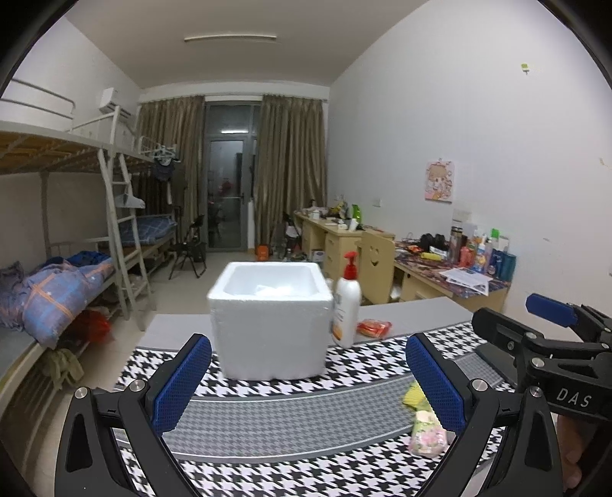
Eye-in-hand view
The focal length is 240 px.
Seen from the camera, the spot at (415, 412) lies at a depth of 0.3 m.
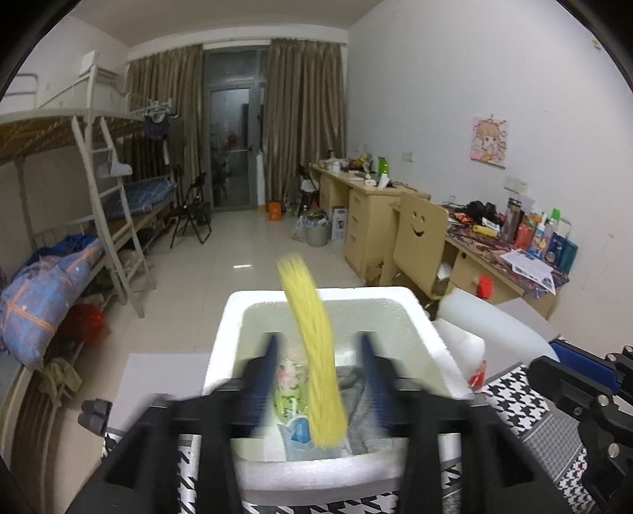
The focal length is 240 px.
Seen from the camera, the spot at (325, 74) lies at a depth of 2.6 m.
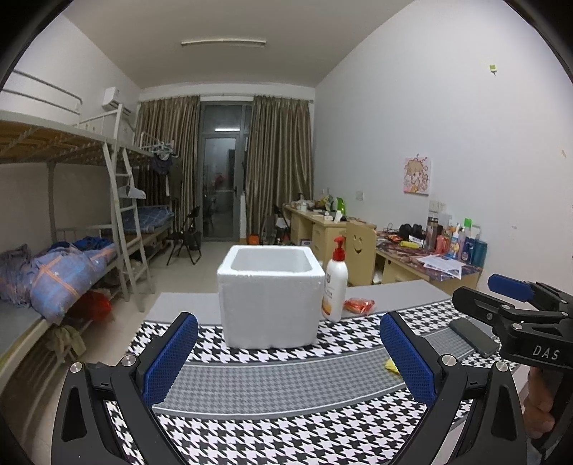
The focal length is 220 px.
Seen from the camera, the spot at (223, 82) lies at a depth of 3.1 m.
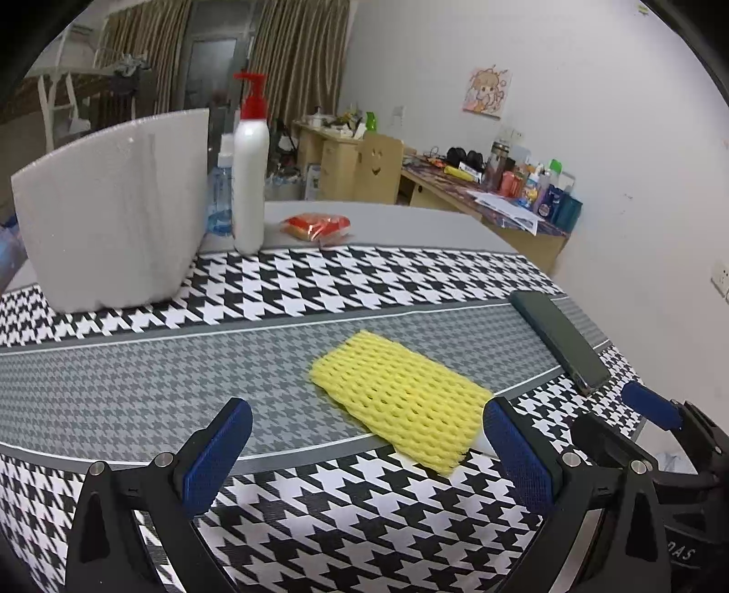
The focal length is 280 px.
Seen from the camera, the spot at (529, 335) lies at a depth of 0.3 m.
